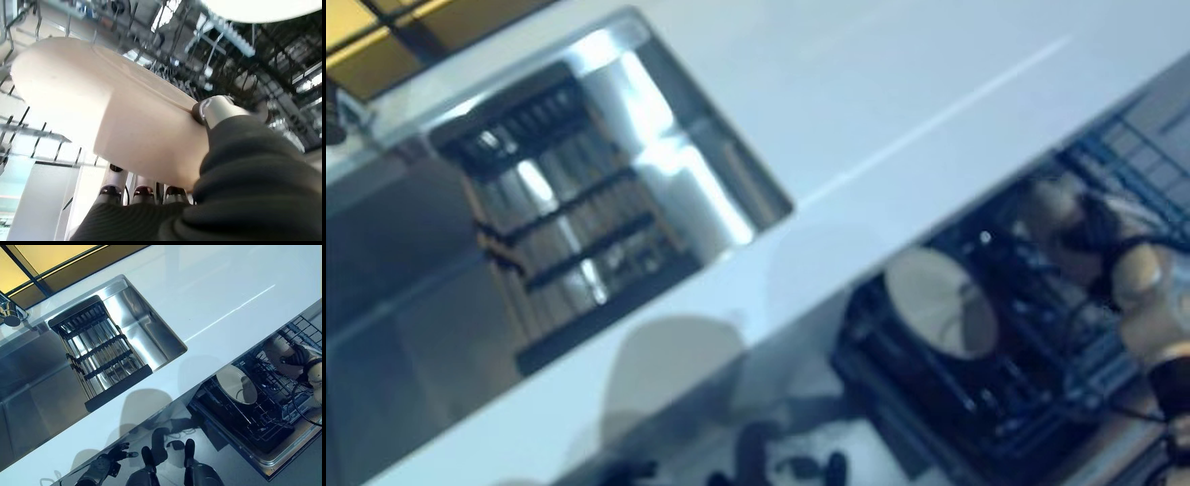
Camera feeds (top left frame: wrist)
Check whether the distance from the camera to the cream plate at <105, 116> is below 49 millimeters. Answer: No
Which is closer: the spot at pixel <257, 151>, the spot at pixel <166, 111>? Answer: Of the two, the spot at pixel <257, 151> and the spot at pixel <166, 111>, the one nearest the camera is the spot at pixel <257, 151>.
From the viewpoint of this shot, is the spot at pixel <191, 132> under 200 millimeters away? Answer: Yes
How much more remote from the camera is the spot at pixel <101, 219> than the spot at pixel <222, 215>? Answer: The depth of the spot at pixel <101, 219> exceeds that of the spot at pixel <222, 215> by 26 millimeters.
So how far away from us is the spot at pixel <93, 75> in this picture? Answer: The estimated depth of the spot at pixel <93, 75> from the camera is 86 millimeters.
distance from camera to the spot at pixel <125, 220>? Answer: The distance from the camera to the spot at pixel <125, 220> is 67 millimeters.
